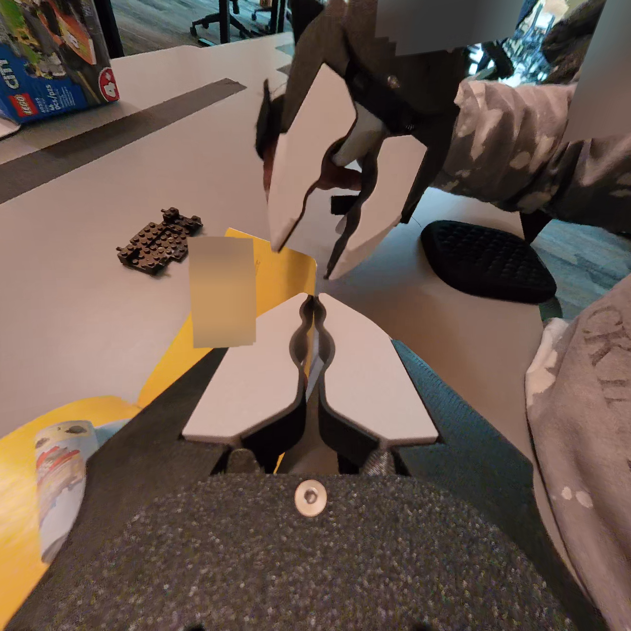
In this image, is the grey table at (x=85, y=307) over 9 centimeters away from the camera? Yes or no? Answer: Yes
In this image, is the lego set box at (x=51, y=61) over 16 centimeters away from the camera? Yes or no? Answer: Yes
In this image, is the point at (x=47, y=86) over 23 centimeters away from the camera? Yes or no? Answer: Yes
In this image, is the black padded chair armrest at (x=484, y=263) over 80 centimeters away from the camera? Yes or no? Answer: No
